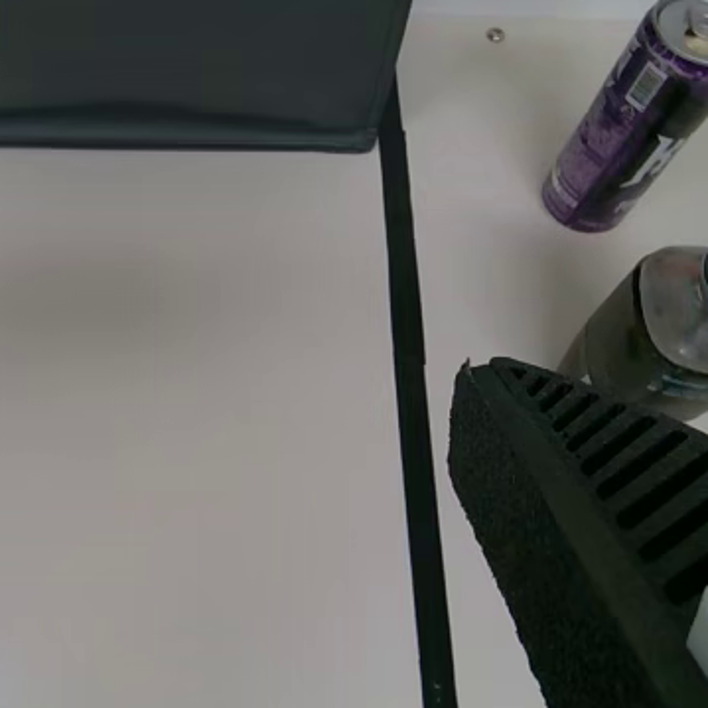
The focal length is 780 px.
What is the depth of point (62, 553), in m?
0.418
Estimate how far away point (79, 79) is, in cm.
48.1
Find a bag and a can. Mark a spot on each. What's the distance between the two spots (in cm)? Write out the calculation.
Bag: at (79, 2), depth ≈ 42.4 cm
Can: at (695, 46), depth ≈ 38.5 cm
Gap in the image plane ≈ 31.9 cm
Depth gap = 42.4 - 38.5 = 3.9 cm
Distance = sqrt(gap in the image plane^2 + depth gap^2) = sqrt(31.9^2 + 3.9^2) = 32.1 cm
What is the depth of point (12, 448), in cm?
44.3
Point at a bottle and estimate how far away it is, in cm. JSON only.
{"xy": [689, 332], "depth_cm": 34.1}
